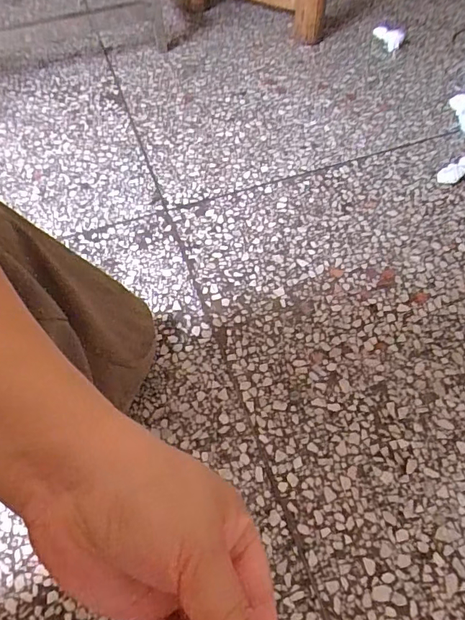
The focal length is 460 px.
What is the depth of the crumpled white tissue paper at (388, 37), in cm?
118.1
